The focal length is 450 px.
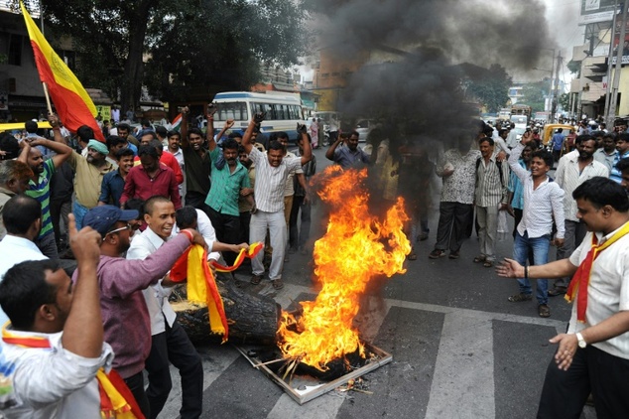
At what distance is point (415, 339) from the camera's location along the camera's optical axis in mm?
4727

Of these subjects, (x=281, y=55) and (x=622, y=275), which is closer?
(x=622, y=275)

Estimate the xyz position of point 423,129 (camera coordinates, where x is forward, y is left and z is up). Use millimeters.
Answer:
(6516, -1559, 1146)

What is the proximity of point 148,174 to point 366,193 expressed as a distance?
9.91 ft

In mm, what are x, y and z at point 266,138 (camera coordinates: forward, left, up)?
(9016, 955, 1408)

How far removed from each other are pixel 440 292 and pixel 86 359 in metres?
5.12

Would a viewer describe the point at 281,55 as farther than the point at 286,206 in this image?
Yes

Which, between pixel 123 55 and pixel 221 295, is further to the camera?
pixel 123 55

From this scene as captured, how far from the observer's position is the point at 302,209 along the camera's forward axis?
313 inches

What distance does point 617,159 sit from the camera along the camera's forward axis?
6977mm

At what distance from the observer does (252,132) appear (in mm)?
5863

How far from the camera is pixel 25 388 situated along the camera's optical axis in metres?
1.58

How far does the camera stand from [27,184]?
423 centimetres

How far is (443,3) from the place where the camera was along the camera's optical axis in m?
5.88

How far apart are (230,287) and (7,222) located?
7.25 feet

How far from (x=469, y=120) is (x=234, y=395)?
17.0 ft

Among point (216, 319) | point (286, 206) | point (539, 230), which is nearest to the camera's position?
point (216, 319)

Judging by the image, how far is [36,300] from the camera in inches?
67.4

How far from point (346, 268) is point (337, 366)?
1245 mm

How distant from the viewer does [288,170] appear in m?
6.18

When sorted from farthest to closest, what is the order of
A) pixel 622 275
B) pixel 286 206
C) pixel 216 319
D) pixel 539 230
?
pixel 286 206
pixel 539 230
pixel 216 319
pixel 622 275

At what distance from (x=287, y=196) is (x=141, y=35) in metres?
16.5

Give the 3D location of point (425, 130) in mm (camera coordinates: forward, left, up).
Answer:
(6543, -1594, 1136)
